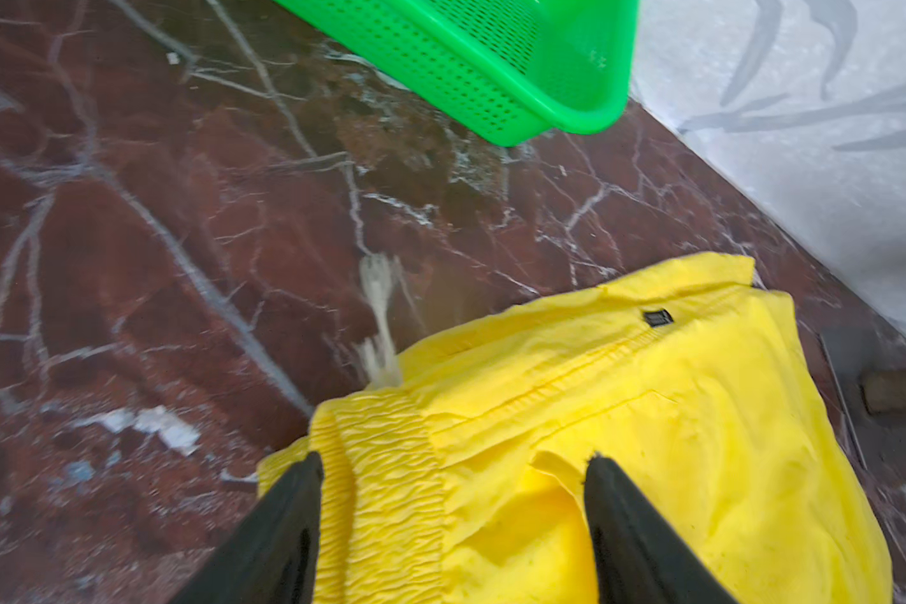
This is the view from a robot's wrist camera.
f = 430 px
gripper tip distance to the gathered waistband at pixel <385, 455> (m) ... 0.110
